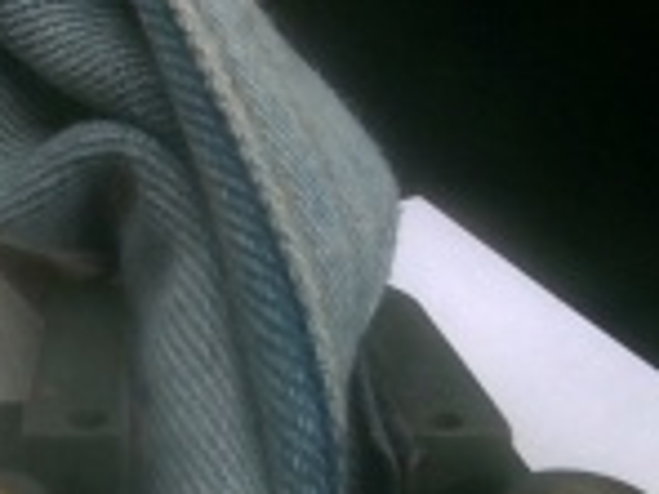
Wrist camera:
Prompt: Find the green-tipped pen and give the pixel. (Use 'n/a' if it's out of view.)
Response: n/a

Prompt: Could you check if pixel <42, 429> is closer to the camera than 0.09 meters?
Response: yep

